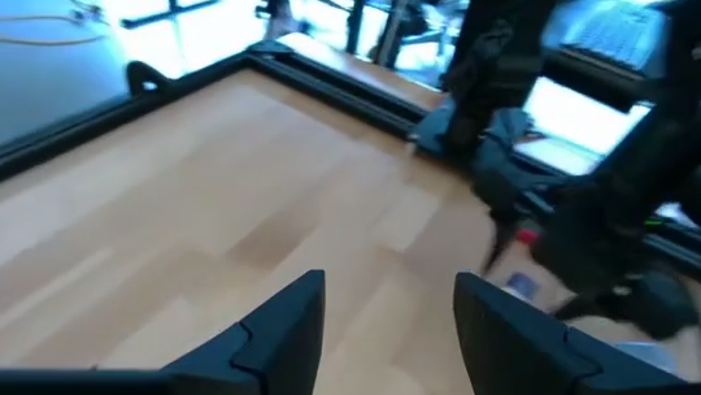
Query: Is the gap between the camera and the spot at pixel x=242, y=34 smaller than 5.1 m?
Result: yes
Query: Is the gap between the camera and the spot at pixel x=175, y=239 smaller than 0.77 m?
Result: yes
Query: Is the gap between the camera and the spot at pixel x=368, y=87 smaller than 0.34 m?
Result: no
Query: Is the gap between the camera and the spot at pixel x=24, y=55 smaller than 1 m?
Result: no
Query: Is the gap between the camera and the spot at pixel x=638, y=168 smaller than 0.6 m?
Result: yes
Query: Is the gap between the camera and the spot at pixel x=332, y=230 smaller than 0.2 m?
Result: no
